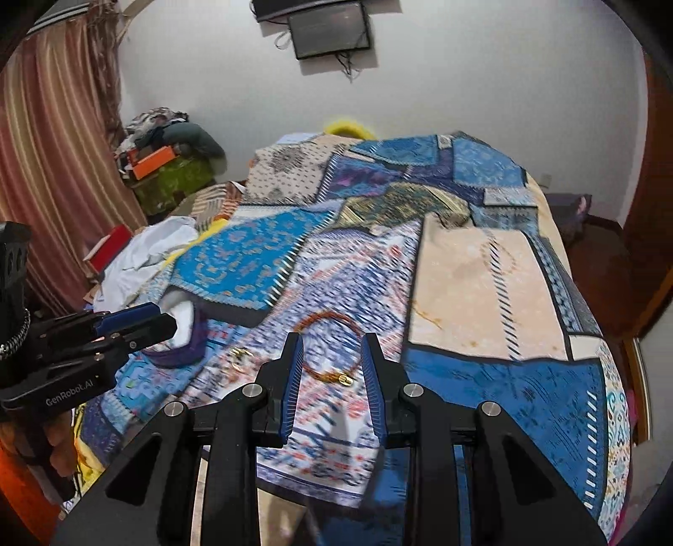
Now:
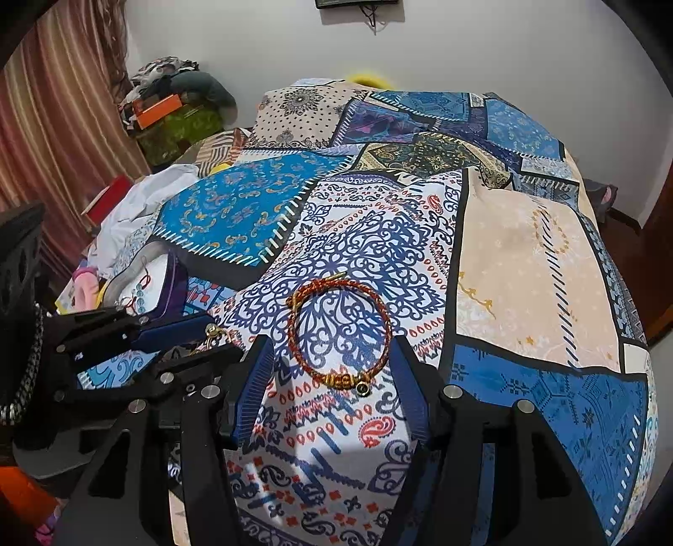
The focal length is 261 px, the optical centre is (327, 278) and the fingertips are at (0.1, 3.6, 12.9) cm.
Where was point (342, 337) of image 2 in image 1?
[331, 350]
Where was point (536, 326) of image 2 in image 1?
[480, 333]
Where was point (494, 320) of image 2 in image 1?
[442, 332]
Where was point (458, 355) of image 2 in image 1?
[411, 356]
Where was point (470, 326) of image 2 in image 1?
[422, 337]
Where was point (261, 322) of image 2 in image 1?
[275, 344]
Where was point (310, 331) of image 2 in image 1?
[309, 347]
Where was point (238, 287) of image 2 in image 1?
[251, 326]
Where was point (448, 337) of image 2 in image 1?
[405, 345]
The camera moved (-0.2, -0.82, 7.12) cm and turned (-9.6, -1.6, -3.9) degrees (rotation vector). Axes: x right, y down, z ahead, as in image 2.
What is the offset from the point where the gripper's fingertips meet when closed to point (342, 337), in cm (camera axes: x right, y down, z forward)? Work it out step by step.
Match in image 1: (331, 350)
Lens distortion: small
With the camera's turn undone = (331, 350) rotated by (9.6, 1.6, 3.9) degrees = (335, 305)
Shift in y = 305 - 337 = -32 px
Pixels from centre = 305 - 278 = 27 px
Depth = (focal length * move down - pixels from centre * move ahead) / shift = (261 * (-0.82) - 27 * 7.12) / (-32) = (-214.02 - 192.24) / (-32) = -406.26 / (-32) = 12.7 cm
Right of the camera = (x - centre x) * depth / focal length = (342 - 327) * 12.7 / 261 = 0.7 cm
Down from the camera = (y - centre y) * depth / focal length = (337 - 278) * 12.7 / 261 = 2.9 cm
From the fingertips = (right, down, depth) - fingertips = (0.7, 2.9, 12.7) - (0.1, 3.6, 12.9) = (0.6, -0.7, -0.2) cm
Between the fingers? yes
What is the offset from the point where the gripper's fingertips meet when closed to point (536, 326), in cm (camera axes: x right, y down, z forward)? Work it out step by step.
Match in image 1: (480, 333)
Lens distortion: too large to triangulate
Estimated depth ≈ 13.3 cm
Right of the camera ≈ 14.2 cm
Down from the camera ≈ 3.3 cm
From the fingertips = (right, down, depth) - fingertips = (14.2, 3.3, 13.3) - (0.1, 3.6, 12.9) = (14.1, -0.3, 0.4) cm
Between the fingers? no
